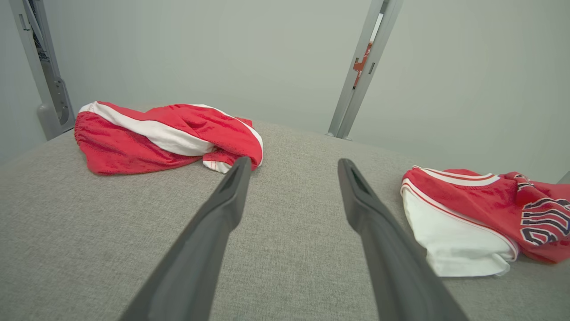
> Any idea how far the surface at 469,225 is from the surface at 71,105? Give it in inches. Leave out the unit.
46.4
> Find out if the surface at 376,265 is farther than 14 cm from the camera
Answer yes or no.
No
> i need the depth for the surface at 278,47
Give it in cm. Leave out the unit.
65.0
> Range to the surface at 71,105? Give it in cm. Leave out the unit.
78.4
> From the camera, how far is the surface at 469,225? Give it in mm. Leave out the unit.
253
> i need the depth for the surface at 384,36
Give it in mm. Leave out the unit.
617
